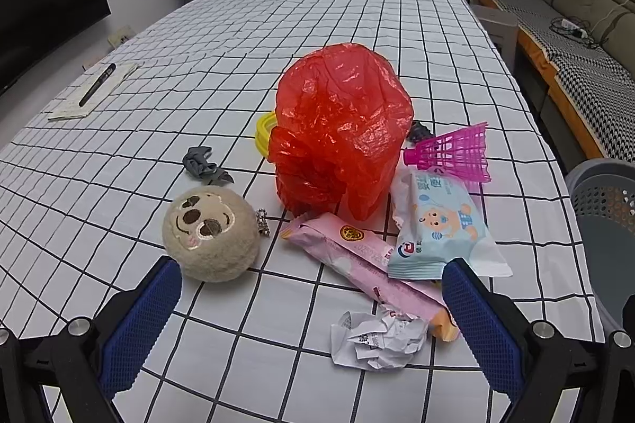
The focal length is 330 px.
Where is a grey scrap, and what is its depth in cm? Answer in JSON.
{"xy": [195, 161], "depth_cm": 28.8}
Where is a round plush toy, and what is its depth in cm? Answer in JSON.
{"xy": [210, 231], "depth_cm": 19.1}
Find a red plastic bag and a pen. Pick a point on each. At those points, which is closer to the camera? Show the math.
Red plastic bag: at (342, 104), depth ≈ 18.8 cm
Pen: at (107, 73), depth ≈ 52.0 cm
Compare the depths: 18.8 < 52.0
Answer: red plastic bag
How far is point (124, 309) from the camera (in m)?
0.07
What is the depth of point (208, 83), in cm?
43.1
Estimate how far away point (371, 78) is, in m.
0.19
